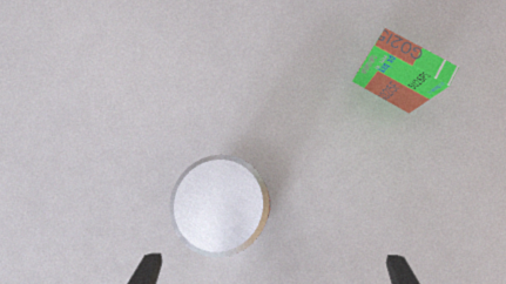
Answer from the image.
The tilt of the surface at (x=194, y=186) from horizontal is 0°.
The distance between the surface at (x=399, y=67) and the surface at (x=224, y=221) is 19 cm.
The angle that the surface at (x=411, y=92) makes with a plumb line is 0°.
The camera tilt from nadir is 11°.
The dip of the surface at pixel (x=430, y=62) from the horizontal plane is 0°.
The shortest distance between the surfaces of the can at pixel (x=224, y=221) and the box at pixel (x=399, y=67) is 14 cm.
